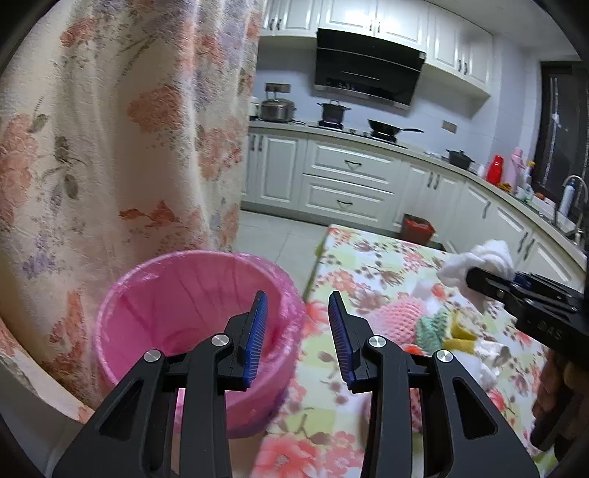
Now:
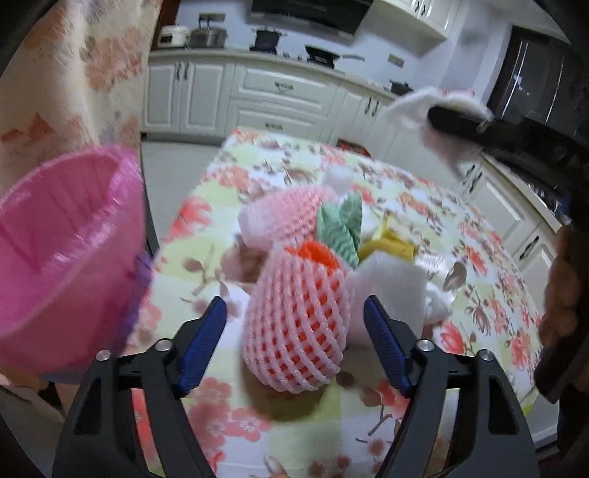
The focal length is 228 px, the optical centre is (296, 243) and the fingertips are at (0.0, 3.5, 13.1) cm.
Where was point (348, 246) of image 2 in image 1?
[436, 347]
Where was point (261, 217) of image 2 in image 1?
[380, 327]
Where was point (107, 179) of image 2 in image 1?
[247, 283]
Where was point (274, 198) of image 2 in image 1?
[385, 311]
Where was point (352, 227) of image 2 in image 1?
[439, 334]
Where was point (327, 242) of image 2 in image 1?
[424, 344]
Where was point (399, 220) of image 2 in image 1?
[465, 314]
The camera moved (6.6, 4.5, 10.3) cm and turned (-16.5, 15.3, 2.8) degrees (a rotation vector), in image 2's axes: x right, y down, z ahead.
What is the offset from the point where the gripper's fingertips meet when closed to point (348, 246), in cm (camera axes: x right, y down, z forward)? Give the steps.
Same point in image 1: (436, 347)
Lens distortion: too large to triangulate
Depth by eye: about 17.8 cm
Right of the camera: about 4.2 cm
Down from the camera: about 0.3 cm
From the fingertips = (right, down, depth) - fingertips = (4.2, 0.3, 17.8) - (0.0, 3.5, 13.1) = (4.2, -3.2, 4.7) cm
Would closing now pinch that exact spot? no
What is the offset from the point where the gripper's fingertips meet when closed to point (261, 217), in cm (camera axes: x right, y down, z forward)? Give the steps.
Same point in image 1: (380, 327)
Lens distortion: too large to triangulate
Depth by eye: about 20.1 cm
Right of the camera = (x - centre x) * depth / focal length = (261 - 296) * 20.1 / 228 = -3.1 cm
Down from the camera = (y - centre y) * depth / focal length = (217 - 243) * 20.1 / 228 = -2.3 cm
From the fingertips = (right, down, depth) - fingertips = (-3.1, -2.3, 20.1) - (0.0, 3.5, 13.1) = (-3.1, -5.8, 7.0) cm
Would closing now pinch that exact spot? no
